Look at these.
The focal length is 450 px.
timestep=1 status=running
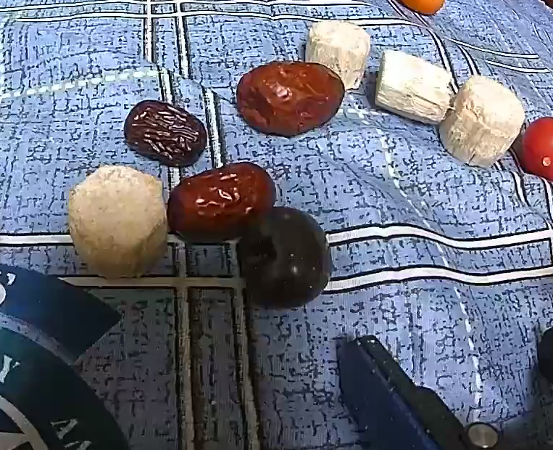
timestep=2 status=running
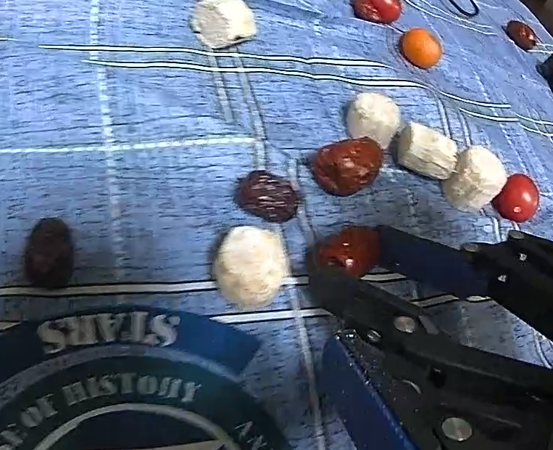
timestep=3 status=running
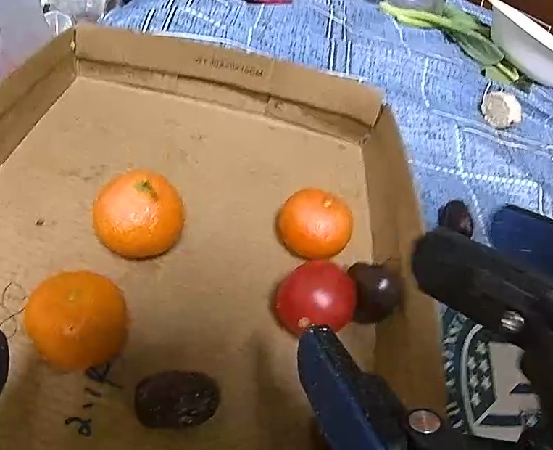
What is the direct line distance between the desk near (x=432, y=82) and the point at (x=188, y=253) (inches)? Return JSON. {"answer_in": 11.5}
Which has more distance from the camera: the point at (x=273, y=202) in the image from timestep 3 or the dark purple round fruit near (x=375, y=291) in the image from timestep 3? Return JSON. {"answer": "point at (x=273, y=202) in the image from timestep 3"}
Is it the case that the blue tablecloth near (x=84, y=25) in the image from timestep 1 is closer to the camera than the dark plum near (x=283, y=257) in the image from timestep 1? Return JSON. {"answer": false}
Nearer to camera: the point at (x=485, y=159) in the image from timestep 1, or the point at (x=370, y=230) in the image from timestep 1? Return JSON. {"answer": "point at (x=370, y=230) in the image from timestep 1"}
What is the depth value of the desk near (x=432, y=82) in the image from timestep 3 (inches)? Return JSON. {"answer_in": 14.6}
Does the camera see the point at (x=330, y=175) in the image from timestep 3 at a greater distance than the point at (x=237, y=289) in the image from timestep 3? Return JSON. {"answer": true}
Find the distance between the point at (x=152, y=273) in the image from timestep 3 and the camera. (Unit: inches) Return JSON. {"answer_in": 6.9}
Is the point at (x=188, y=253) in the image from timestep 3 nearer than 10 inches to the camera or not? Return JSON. {"answer": true}
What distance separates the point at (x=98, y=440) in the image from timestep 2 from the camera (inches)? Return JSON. {"answer_in": 5.0}
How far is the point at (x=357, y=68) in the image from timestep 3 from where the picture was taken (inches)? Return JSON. {"answer_in": 13.8}
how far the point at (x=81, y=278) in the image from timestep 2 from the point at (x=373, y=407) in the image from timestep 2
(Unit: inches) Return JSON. {"answer_in": 4.6}
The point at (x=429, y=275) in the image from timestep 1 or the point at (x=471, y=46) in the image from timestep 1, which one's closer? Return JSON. {"answer": "point at (x=429, y=275) in the image from timestep 1"}
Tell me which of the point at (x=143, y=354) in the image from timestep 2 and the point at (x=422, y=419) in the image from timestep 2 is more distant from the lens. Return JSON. {"answer": "point at (x=143, y=354) in the image from timestep 2"}
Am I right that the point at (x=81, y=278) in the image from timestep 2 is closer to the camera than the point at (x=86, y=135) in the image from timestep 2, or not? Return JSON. {"answer": true}
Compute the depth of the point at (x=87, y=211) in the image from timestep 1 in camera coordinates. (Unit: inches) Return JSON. {"answer_in": 4.3}
